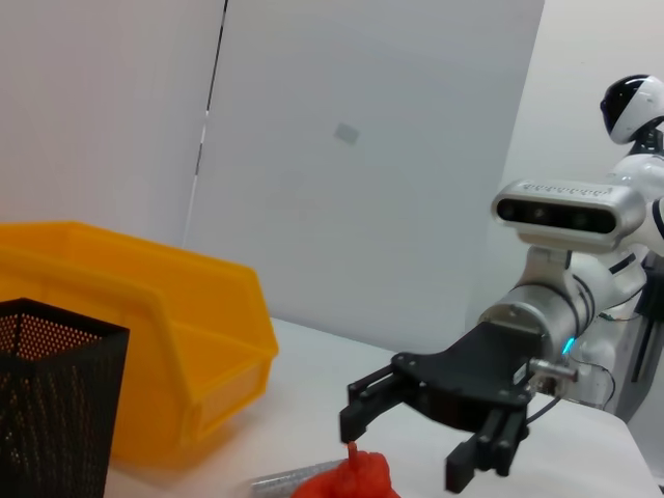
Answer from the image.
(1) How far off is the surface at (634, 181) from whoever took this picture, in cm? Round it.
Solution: 176 cm.
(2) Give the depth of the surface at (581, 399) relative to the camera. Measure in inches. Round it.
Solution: 67 in.
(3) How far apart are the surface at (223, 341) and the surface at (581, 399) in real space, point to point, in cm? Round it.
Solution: 146 cm.
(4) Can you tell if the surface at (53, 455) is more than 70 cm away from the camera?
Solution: No.
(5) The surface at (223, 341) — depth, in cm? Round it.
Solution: 51 cm.
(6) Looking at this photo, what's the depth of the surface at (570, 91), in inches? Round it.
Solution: 92 in.
